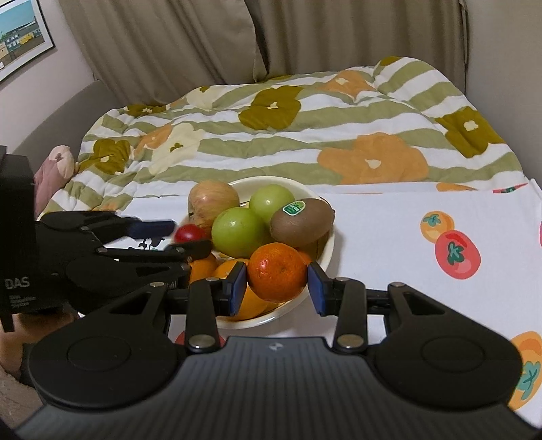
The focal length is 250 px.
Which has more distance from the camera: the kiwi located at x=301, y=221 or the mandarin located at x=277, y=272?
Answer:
kiwi
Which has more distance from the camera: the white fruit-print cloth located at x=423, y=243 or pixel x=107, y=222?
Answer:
white fruit-print cloth located at x=423, y=243
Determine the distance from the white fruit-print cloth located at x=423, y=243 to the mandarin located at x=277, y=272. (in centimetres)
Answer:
20.4
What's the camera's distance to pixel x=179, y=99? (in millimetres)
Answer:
1324
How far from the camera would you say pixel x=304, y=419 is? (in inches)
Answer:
1.3
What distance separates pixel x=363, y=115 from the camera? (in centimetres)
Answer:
70.3
